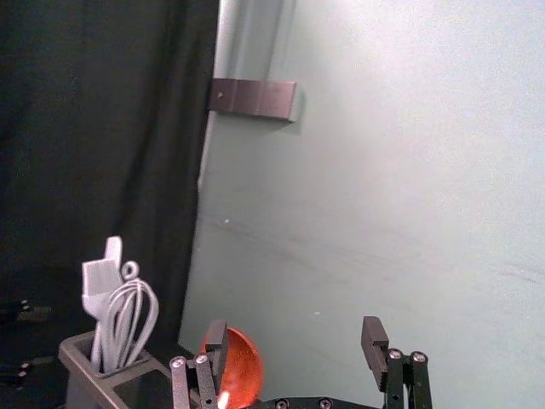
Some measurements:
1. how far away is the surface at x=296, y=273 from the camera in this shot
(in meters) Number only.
0.83
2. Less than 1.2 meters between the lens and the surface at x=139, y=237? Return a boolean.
True
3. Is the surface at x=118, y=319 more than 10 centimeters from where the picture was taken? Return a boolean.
True
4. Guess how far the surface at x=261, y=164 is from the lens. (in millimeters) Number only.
875
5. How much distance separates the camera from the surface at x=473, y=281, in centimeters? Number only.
62
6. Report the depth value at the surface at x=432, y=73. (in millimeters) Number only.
649
